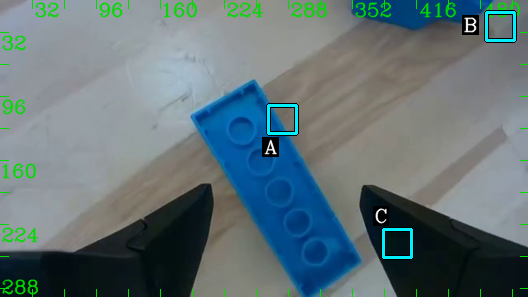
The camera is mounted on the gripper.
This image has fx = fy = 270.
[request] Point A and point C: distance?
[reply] approximately 7cm
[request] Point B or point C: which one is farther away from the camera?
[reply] point B
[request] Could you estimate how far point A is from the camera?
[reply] approximately 13cm
